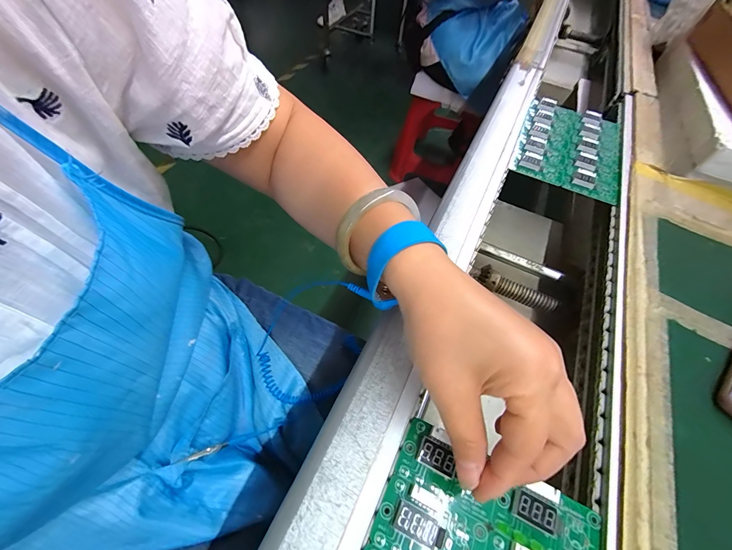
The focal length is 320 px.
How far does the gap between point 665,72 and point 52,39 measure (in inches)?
33.89

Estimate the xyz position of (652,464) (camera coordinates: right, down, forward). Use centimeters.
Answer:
(18.2, 12.0, 20.0)

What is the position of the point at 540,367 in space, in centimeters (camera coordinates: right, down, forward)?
(7.9, 4.2, 14.4)

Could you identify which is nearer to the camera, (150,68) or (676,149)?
(150,68)

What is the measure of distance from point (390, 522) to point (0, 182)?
258mm

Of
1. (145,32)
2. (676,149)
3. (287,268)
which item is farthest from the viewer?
(287,268)

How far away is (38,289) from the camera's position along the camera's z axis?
0.159m

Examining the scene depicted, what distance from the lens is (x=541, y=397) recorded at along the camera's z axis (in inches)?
5.65

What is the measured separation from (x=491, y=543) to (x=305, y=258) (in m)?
1.215

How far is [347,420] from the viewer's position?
203 mm

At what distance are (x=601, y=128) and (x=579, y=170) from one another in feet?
0.394

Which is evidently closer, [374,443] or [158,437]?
[374,443]

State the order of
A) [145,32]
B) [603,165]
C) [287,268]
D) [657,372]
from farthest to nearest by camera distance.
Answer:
[287,268] > [603,165] > [657,372] > [145,32]

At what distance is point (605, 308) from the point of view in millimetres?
283

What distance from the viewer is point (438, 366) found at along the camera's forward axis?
6.39 inches

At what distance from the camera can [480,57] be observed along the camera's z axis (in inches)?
42.33

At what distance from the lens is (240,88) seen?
220 millimetres

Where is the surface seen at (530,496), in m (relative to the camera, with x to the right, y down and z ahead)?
(0.099, 0.133, 0.191)

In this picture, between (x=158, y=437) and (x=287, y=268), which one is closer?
(x=158, y=437)

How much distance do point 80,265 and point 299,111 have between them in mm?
203

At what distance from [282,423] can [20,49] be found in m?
0.354

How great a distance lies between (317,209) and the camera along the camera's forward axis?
266 mm

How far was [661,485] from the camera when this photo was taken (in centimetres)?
19.4
